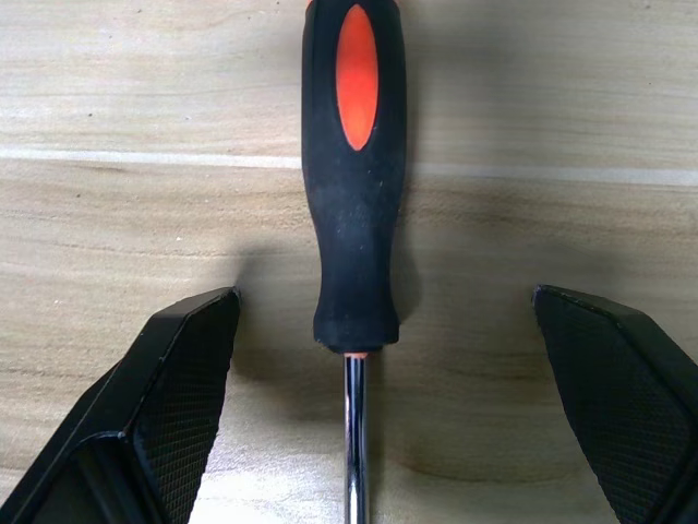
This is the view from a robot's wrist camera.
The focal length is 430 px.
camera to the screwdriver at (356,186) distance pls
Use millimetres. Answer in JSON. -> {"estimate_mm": 95}
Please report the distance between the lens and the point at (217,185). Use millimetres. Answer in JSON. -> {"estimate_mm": 114}
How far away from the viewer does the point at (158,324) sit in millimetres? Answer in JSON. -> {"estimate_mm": 73}
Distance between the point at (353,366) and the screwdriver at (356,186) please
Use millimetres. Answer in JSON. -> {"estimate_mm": 40}
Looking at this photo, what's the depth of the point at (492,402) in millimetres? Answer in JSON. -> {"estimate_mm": 101}
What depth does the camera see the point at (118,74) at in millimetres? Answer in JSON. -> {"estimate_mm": 121}
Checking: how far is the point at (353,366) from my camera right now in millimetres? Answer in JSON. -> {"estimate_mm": 96}
